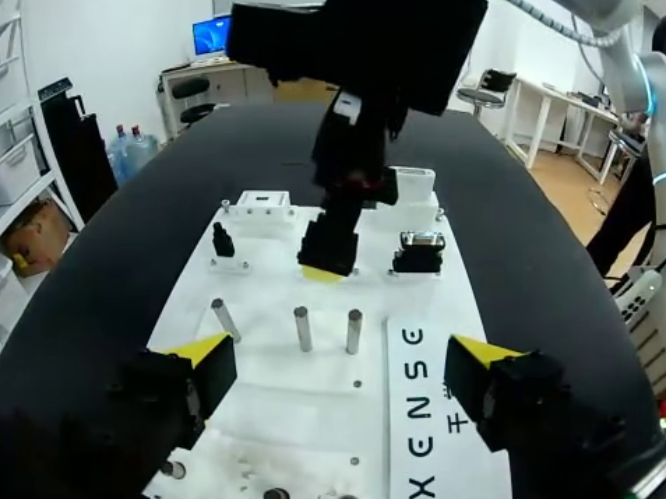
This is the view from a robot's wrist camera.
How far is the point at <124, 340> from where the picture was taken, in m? 0.190m
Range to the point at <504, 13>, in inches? 65.4in
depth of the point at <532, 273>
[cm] 24.2cm
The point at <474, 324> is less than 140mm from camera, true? no
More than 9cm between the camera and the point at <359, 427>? yes
